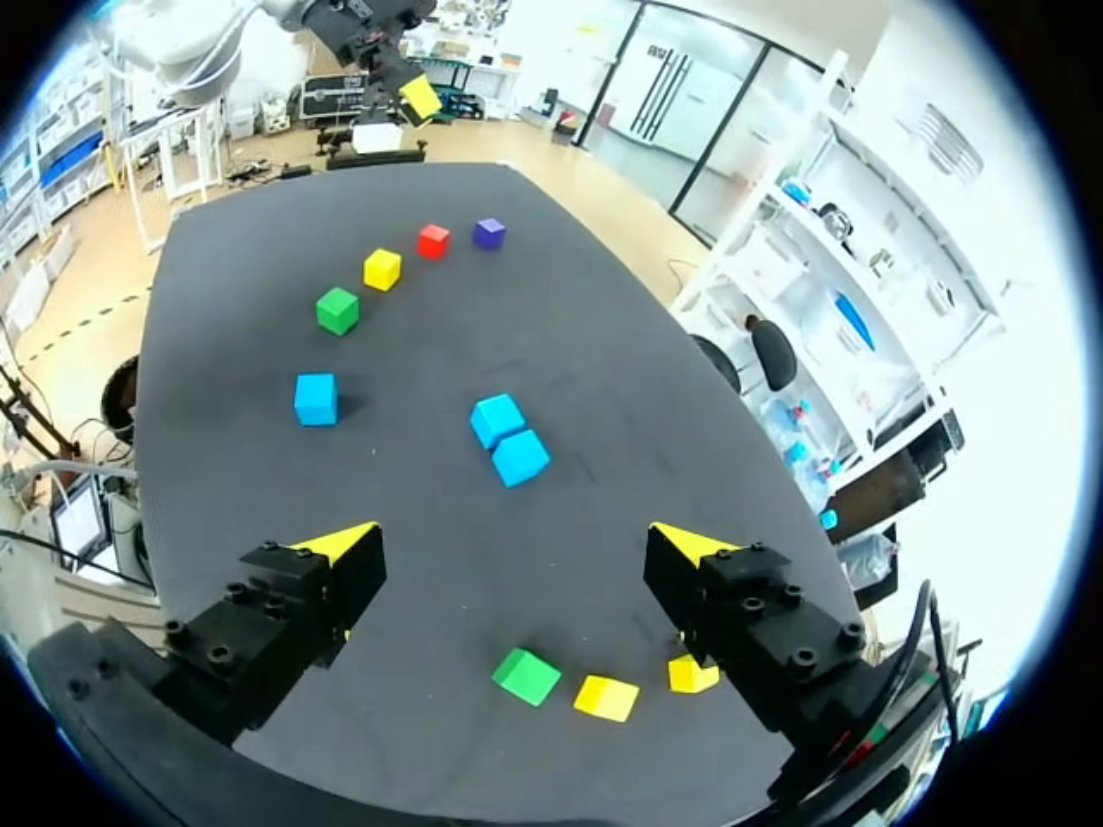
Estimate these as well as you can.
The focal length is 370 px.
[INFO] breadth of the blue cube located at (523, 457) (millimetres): 40
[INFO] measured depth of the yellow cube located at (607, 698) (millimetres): 181
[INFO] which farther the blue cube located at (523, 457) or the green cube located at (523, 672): blue cube
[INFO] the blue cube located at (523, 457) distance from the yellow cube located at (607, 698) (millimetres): 191
